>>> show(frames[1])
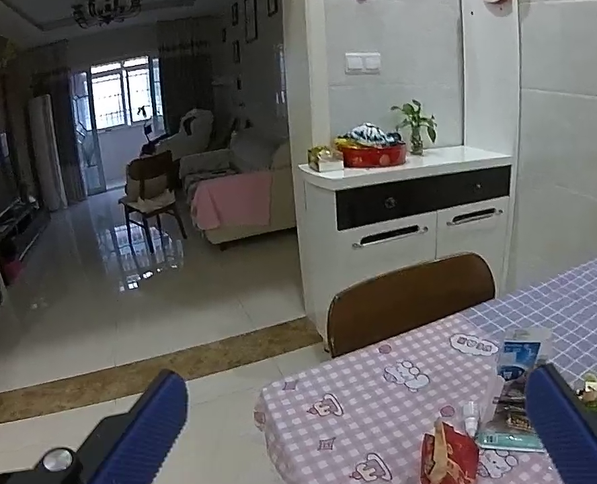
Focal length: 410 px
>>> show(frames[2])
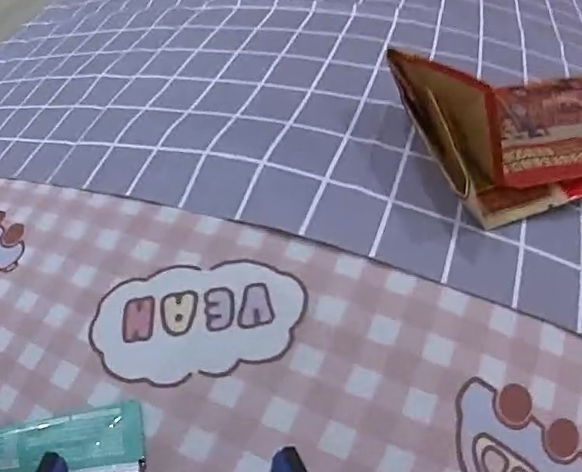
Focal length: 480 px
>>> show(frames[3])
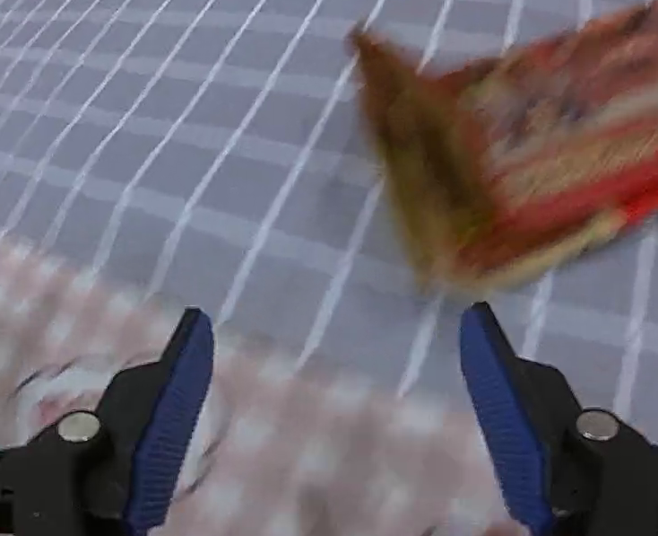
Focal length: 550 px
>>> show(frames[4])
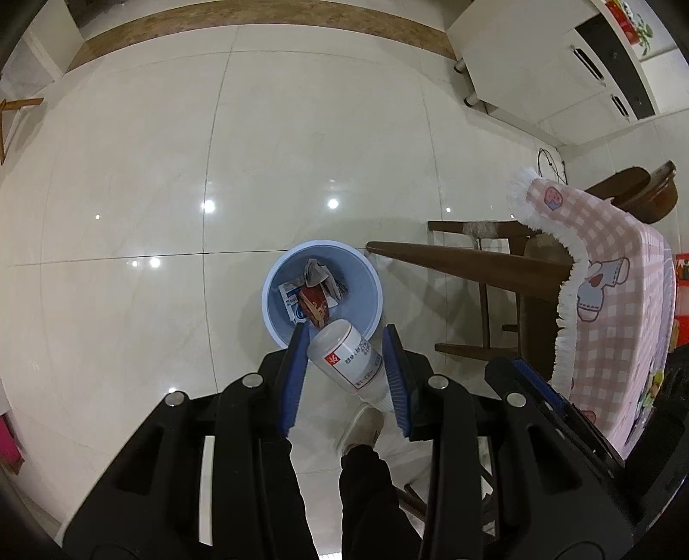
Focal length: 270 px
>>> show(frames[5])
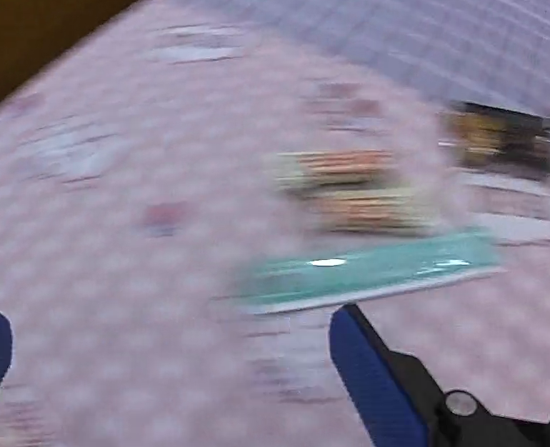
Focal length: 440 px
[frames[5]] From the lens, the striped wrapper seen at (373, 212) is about 0.3 meters away.
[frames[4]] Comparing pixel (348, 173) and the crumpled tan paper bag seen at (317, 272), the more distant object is pixel (348, 173).
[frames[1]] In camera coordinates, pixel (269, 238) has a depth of 3.5 meters.
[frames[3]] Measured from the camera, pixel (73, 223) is 0.2 meters away.
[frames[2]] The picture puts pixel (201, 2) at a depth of 0.4 meters.
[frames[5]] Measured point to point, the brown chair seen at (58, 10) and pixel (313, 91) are 0.3 meters apart.
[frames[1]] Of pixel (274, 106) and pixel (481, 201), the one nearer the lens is pixel (481, 201).
